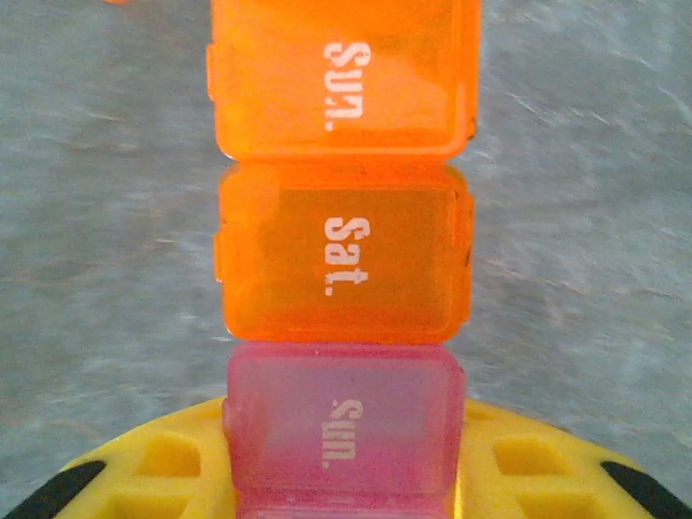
Can you tell how far pixel (422, 96) is from the camera (m)? Format: JSON
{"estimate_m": 0.062}
Pixel (416, 393) to pixel (199, 460), how far (m)? Format: JSON
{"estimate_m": 0.036}
Find the distance between pixel (344, 184) and the camera. Measure in m. Format: JSON
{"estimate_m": 0.065}
Checking: how far is pixel (210, 303) from my camera right now (m)? Format: JSON
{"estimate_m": 0.235}
What's the camera depth reading for pixel (297, 36) (m)? Format: JSON
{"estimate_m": 0.062}
